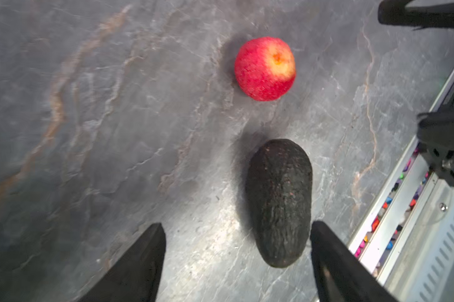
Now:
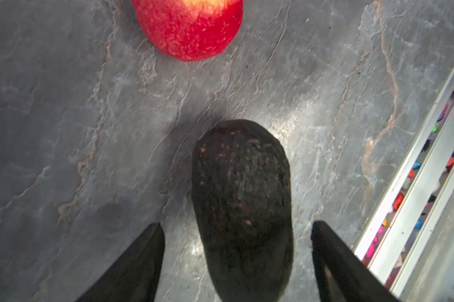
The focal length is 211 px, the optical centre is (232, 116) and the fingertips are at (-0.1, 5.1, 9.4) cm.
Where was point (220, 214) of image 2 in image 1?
[273, 190]
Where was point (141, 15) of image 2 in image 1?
[244, 73]
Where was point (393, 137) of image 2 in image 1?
[373, 174]
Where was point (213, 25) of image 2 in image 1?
[282, 85]
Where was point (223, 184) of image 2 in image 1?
[279, 170]
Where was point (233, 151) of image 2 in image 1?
[286, 152]
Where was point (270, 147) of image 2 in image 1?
[304, 155]
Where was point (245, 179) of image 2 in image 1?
[292, 169]
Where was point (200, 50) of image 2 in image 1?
[269, 96]
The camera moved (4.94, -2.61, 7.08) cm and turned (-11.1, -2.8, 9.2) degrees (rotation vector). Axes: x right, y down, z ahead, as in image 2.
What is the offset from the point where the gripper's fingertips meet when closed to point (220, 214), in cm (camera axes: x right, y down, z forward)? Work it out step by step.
In image 1: (273, 190)
Lens distortion: small
Corrected for the turn = (273, 190) rotated by (11.1, 2.8, -9.2) degrees = (290, 139)
Parallax in y = 139 - 214 = -75 px
Pixels from centre = 139 - 116 = 23 px
Depth = (focal length · move down - pixels from centre · move ahead) / parallax = (211 · (-2.61) - 23 · 7.08) / (-75) = (-550.71 - 162.84) / (-75) = -713.55 / (-75) = 9.5 cm
Right of the camera ≈ -0.5 cm
Down from the camera ≈ 4.1 cm
Offset = (right, down, depth) - fingertips = (-0.5, 4.1, 9.5) - (-0.1, 5.1, 9.4) = (-0.4, -1.0, 0.1) cm
Between the fingers? maybe
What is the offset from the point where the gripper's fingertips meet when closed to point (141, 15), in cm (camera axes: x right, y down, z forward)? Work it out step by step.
In image 1: (244, 73)
Lens distortion: small
Corrected for the turn = (244, 73) rotated by (11.1, 2.8, -9.2) degrees = (245, 26)
Parallax in x = 245 - 141 = 104 px
Pixels from centre = 245 - 232 = 13 px
Depth = (focal length · move right - pixels from centre · move ahead) / parallax = (211 · 4.94 - 13 · 7.08) / 104 = (1042.34 - 92.04) / 104 = 950.3 / 104 = 9.1 cm
Right of the camera ≈ -4.0 cm
Down from the camera ≈ -4.1 cm
Offset = (right, down, depth) - fingertips = (-4.0, -4.1, 9.1) - (-0.1, 5.1, 9.4) = (-3.9, -9.2, -0.3) cm
Between the fingers? no
